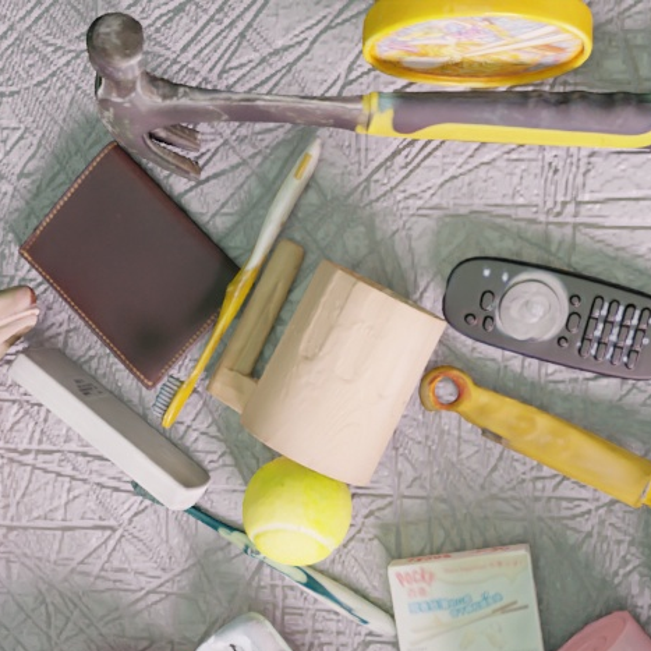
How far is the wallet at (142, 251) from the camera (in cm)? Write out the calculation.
Opposite edges: (65, 192), (205, 333)
True size parallel to the image plane ~ 12.1 cm
Apparent size = sqrt((205 - 65)**2 + (333 - 192)**2) = 199 px
Focal length ~ 1280 px
Distance from the camera = focal length * true size / apparent size = 1280 * 12.1 / 199 = 77.8 cm
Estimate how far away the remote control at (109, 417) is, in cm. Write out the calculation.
Opposite edges: (20, 352), (198, 501)
True size parallel to the image plane ~ 14.1 cm
Apparent size = sqrt((198 - 20)**2 + (501 - 352)**2) = 232 px
Distance from the camera = focal length * true size / apparent size = 1280 * 14.1 / 232 = 77.8 cm
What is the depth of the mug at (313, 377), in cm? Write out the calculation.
Opposite edges: (367, 279), (279, 455)
True size parallel to the image plane ~ 11.4 cm
Apparent size = sqrt((367 - 279)**2 + (455 - 279)**2) = 197 px
Distance from the camera = focal length * true size / apparent size = 1280 * 11.4 / 197 = 74.1 cm
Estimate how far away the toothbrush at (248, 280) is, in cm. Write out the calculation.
Opposite edges: (318, 139), (165, 427)
True size parallel to the image plane ~ 19.1 cm
Apparent size = sqrt((318 - 165)**2 + (427 - 139)**2) = 326 px
Distance from the camera = focal length * true size / apparent size = 1280 * 19.1 / 326 = 75.0 cm
